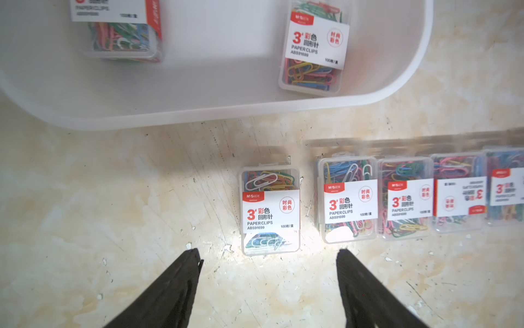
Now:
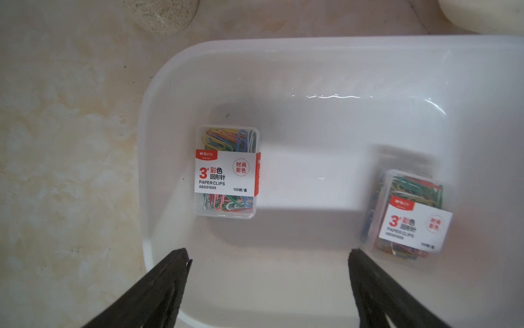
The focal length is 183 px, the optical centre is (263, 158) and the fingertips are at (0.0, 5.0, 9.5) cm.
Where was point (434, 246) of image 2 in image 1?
[337, 61]
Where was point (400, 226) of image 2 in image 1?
[303, 42]
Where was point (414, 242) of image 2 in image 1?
[319, 58]
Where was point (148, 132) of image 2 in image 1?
out of view
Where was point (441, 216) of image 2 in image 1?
[339, 29]
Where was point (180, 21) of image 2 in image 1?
out of view
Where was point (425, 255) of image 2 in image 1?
[334, 80]
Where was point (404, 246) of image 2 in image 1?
[311, 67]
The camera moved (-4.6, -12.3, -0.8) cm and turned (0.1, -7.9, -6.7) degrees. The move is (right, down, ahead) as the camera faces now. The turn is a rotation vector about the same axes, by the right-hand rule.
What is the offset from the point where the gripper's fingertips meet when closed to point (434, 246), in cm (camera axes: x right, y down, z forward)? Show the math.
In image 1: (337, 61)
Lens distortion: small
Without the rotation = (337, 61) rotated by (-0.1, 7.9, 6.7) degrees = (380, 66)
Disparity in y = 66 - 246 = -180 px
Pixels from centre = 66 - 158 = -92 px
Depth = (focal length * move down - pixels from centre * move ahead) / disparity = (183 * (-12.3) - (-92) * (-0.8)) / (-180) = (-2250.9 - 73.6) / (-180) = -2324.5 / (-180) = 12.9 cm
Right of the camera ≈ 12.1 cm
Down from the camera ≈ 5.8 cm
Offset = (right, down, depth) - fingertips = (12.1, 5.8, 12.9) - (0.0, 5.0, 9.5) = (12.1, 0.8, 3.4) cm
Would closing now pinch that exact spot? no
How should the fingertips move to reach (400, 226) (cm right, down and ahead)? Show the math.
In image 1: (303, 42)
Lens distortion: small
Without the rotation = (303, 42) rotated by (-0.1, 7.9, 6.7) degrees = (344, 44)
Disparity in y = 44 - 226 = -182 px
Pixels from centre = 44 - 158 = -114 px
Depth = (focal length * move down - pixels from centre * move ahead) / disparity = (183 * (-12.3) - (-114) * (-0.8)) / (-182) = (-2250.9 - 91.2) / (-182) = -2342.1 / (-182) = 12.9 cm
Right of the camera ≈ 9.7 cm
Down from the camera ≈ 4.5 cm
Offset = (right, down, depth) - fingertips = (9.7, 4.5, 12.9) - (0.0, 5.0, 9.5) = (9.7, -0.5, 3.4) cm
Would closing now pinch that exact spot? no
